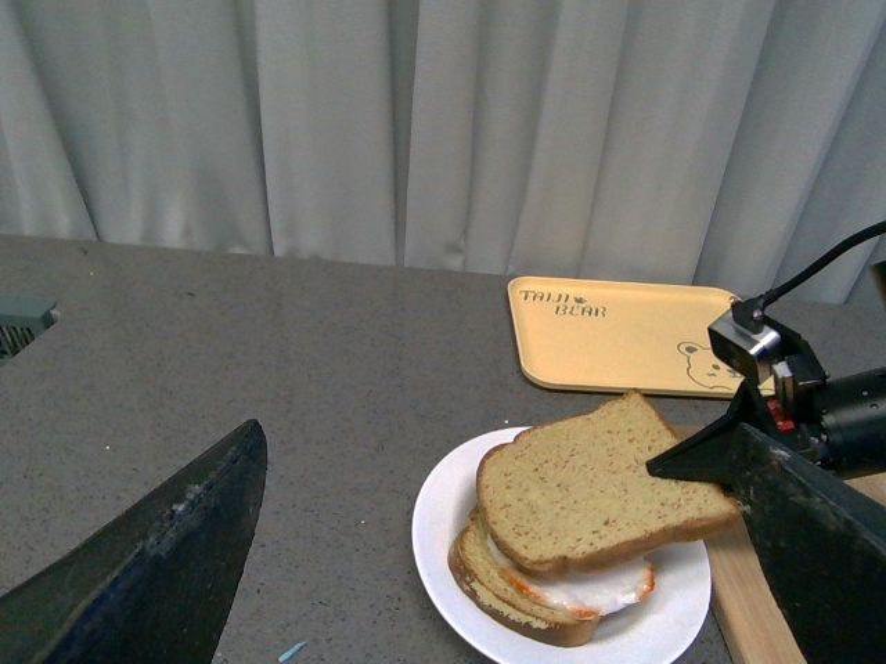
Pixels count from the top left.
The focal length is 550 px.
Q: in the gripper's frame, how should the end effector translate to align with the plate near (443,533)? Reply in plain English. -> For a straight-on approach to the plate near (443,533), shift the end effector 0.8cm left and 23.2cm down.
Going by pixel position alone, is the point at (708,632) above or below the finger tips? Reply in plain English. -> The point at (708,632) appears below the finger tips in the picture.
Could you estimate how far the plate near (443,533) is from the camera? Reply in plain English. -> From the viewpoint of this photo, the plate near (443,533) is 37.5cm away.
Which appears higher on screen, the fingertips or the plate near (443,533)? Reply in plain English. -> The fingertips are higher in the image.
